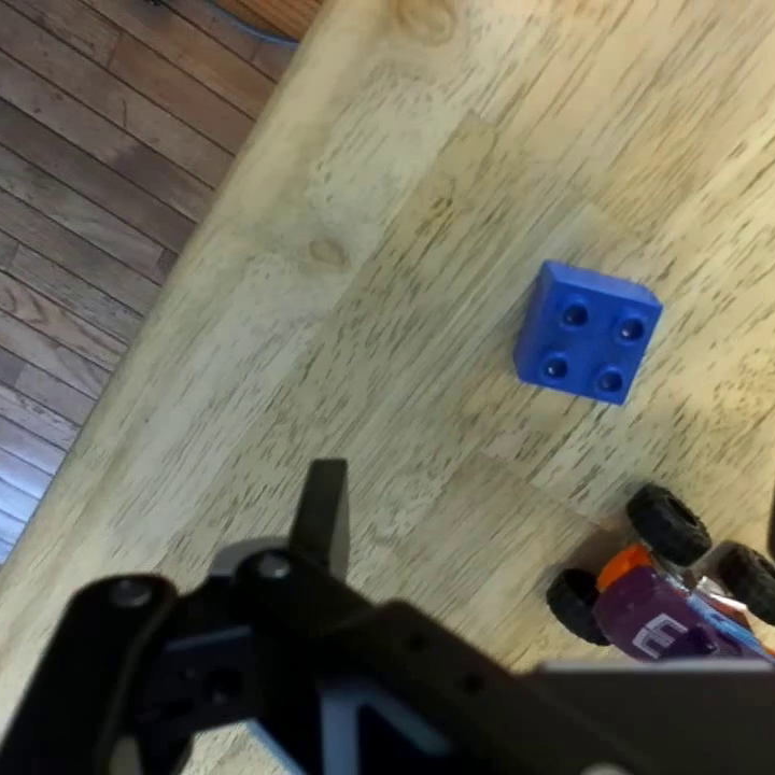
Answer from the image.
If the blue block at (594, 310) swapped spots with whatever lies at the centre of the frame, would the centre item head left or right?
right
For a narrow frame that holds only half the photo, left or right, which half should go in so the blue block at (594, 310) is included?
right
